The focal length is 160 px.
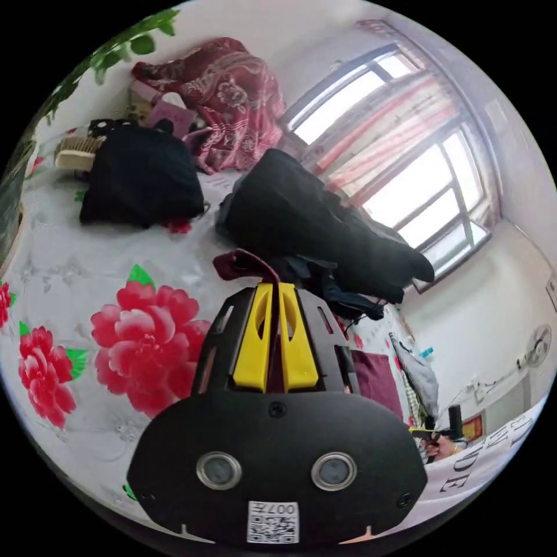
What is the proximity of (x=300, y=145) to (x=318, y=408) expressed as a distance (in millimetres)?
1700

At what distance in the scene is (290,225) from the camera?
36.4cm

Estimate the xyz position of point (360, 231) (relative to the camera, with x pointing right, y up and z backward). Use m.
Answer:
(0.208, 0.136, -0.383)

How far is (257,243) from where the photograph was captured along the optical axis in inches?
15.45

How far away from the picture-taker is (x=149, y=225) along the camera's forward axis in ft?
0.847

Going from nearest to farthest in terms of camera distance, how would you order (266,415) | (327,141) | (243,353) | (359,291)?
(266,415) < (243,353) < (359,291) < (327,141)

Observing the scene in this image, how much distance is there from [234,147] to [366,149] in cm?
124.3

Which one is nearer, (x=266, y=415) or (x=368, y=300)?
(x=266, y=415)

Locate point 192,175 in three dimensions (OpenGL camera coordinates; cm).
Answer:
(-21.1, 25.9, -30.8)

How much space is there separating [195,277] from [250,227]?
0.170 metres

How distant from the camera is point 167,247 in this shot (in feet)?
0.892

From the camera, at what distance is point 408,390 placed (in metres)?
0.695

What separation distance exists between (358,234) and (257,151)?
84.4 centimetres

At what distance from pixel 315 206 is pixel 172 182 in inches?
13.18

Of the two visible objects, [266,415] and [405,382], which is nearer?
[266,415]

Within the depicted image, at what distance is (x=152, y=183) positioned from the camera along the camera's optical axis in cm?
22.9

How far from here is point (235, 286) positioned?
34.1cm

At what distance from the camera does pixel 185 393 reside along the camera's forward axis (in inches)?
6.64

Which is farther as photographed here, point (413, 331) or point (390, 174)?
point (413, 331)

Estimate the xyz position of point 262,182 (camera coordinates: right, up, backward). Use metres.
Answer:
(-0.041, 0.237, -0.340)

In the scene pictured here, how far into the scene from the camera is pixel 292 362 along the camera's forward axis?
0.225 feet

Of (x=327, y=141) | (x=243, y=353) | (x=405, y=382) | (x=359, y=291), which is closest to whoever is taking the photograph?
(x=243, y=353)

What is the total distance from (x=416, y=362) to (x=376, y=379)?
2.646ft
